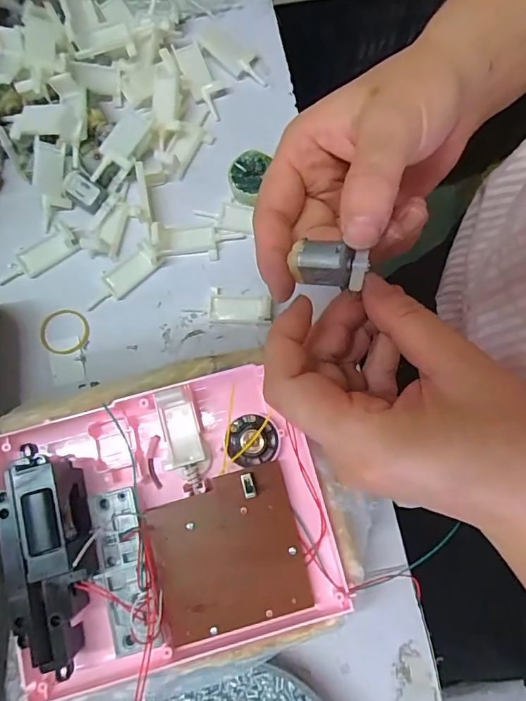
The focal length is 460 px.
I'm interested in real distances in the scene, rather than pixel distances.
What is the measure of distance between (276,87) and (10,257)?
0.225 metres

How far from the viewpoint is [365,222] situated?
0.190m

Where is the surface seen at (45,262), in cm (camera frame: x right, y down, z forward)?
(-14.5, -5.9, 30.6)

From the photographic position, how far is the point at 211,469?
0.823ft

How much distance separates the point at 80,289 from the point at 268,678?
0.254m

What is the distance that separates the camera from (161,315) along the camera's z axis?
0.988 feet

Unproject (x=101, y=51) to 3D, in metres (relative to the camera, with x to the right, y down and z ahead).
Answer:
(-0.112, -0.206, 0.316)

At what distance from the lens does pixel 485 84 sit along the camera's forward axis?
0.752 ft

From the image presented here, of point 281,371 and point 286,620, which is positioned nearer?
point 281,371

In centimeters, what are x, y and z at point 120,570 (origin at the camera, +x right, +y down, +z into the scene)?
(-7.2, 11.1, 23.1)

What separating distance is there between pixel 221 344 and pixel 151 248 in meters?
0.076

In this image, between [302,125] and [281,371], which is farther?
[302,125]

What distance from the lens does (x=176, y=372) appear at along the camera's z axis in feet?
0.821

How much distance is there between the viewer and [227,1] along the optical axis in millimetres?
353

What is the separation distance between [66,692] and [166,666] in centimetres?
4.9

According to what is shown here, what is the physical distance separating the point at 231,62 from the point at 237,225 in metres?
0.127

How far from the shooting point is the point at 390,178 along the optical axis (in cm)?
18.4

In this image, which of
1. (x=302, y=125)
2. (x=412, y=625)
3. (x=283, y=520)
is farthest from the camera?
(x=412, y=625)

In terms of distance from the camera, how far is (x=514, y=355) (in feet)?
0.802

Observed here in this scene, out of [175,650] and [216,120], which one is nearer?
[175,650]

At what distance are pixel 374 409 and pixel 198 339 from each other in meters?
0.157

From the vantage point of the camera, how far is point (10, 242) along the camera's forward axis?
308mm

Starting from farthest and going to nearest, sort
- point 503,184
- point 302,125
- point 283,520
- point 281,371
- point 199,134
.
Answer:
1. point 199,134
2. point 503,184
3. point 283,520
4. point 302,125
5. point 281,371
